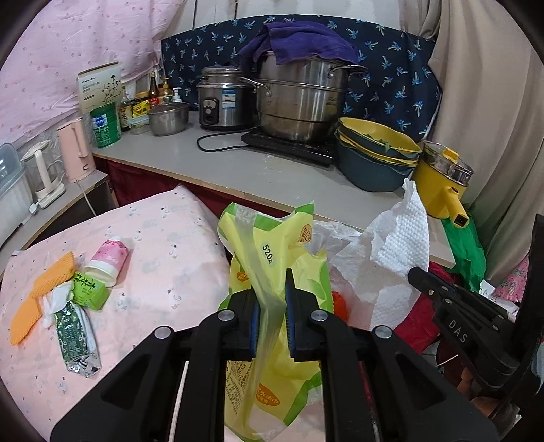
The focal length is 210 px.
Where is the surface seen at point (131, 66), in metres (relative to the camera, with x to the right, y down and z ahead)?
(-0.769, -0.840, 0.705)

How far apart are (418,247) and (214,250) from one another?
0.303 m

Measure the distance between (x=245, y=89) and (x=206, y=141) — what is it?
0.812 ft

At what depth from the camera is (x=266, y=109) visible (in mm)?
539

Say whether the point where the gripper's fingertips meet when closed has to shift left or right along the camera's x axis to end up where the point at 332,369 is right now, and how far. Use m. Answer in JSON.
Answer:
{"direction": "right", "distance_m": 0.019}

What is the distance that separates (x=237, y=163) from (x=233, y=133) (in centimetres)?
26.6

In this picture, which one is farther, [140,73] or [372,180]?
[140,73]

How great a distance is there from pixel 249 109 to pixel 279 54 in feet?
1.221

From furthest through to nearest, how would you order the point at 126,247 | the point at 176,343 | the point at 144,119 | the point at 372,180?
1. the point at 144,119
2. the point at 372,180
3. the point at 126,247
4. the point at 176,343

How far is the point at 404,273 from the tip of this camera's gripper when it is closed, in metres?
0.138

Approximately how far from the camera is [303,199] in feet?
1.427

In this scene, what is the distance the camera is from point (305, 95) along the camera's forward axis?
18.58 inches

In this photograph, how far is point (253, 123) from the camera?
78.6 cm

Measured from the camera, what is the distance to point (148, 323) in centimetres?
23.1

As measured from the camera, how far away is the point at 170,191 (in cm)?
47.5

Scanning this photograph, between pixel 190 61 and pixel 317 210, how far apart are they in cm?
109.0

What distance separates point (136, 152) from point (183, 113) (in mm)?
259

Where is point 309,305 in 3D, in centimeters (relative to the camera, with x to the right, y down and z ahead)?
(1.7, 3.9, 9.0)

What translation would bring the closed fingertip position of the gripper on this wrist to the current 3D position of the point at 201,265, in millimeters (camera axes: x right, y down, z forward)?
(-114, 37, 189)

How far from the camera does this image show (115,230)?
1.166 ft

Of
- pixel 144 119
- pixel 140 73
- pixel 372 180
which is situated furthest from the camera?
pixel 140 73

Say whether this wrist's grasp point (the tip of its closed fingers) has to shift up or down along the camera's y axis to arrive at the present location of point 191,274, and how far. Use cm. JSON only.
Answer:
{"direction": "down", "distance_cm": 4.9}

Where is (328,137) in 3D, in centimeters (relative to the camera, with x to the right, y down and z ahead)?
(17.2, -25.6, 59.4)

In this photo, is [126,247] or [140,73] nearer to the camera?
[126,247]

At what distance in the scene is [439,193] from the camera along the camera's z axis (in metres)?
0.396

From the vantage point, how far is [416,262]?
0.168 meters

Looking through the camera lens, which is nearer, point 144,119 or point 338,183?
point 338,183
